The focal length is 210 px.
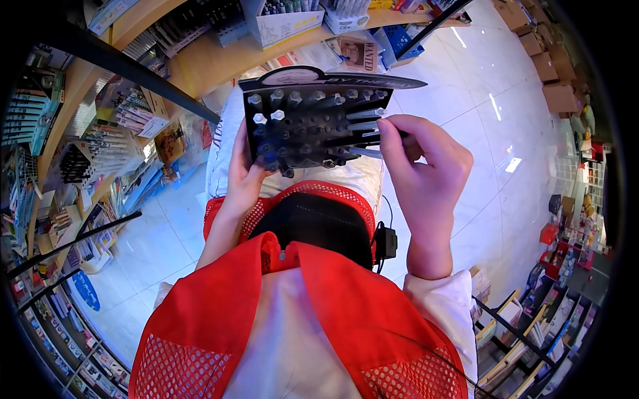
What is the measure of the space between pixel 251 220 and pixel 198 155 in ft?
1.982

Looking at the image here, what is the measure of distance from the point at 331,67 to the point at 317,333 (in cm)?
96.8

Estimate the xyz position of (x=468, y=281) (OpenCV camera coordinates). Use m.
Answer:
(0.247, 0.126, 0.224)

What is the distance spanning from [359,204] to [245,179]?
0.243m

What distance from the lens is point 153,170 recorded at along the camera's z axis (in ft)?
2.307

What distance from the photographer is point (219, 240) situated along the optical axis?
30.2cm

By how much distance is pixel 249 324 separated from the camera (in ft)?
0.536

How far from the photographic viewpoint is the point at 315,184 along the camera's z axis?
15.66 inches

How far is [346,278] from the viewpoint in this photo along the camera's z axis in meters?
0.231

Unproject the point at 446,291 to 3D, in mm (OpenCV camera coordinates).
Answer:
(190, 126, 211)

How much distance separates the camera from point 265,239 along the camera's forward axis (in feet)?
0.878

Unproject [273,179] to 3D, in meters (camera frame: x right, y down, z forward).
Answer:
(-0.071, -0.042, 0.423)

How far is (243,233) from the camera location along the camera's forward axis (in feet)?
1.233

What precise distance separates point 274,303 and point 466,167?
0.225 meters

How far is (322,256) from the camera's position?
0.248 m

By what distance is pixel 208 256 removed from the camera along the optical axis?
1.000 ft
